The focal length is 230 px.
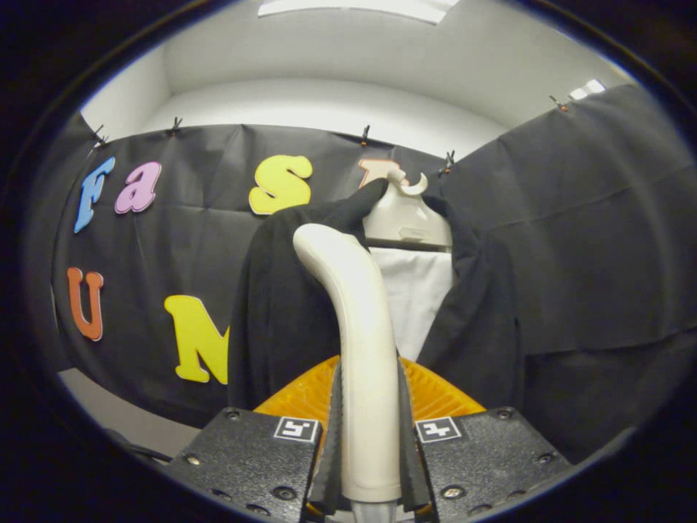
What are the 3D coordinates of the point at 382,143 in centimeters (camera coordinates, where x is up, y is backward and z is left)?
(53.0, -79.7, -11.8)

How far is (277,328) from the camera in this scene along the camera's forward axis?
22.3cm

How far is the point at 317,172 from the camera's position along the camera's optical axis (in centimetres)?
70.0

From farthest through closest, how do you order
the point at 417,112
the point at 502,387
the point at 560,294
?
the point at 417,112, the point at 560,294, the point at 502,387

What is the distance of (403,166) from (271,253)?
2.407 feet

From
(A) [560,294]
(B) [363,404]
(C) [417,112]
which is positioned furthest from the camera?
(C) [417,112]

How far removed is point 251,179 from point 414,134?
763 millimetres

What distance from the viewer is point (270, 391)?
0.209m

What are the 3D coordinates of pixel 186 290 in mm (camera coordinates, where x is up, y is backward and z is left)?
(-88, -535, 459)

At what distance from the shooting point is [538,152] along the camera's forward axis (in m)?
0.406

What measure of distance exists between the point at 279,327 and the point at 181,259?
20.81 inches

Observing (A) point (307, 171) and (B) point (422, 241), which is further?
(A) point (307, 171)

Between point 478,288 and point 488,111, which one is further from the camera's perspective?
point 488,111

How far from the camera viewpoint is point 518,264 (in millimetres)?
470

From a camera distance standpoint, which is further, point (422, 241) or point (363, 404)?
point (422, 241)

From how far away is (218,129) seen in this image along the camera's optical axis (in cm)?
62.5

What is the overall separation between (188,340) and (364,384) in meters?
0.657

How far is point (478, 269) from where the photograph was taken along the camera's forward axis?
257mm

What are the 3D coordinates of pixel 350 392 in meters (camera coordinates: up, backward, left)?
(-0.067, -0.089, 0.001)

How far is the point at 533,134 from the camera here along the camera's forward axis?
0.406 metres

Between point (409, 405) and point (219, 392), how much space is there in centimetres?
70.0

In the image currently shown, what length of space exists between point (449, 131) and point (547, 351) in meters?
1.268

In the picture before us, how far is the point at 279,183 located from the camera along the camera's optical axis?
655 mm
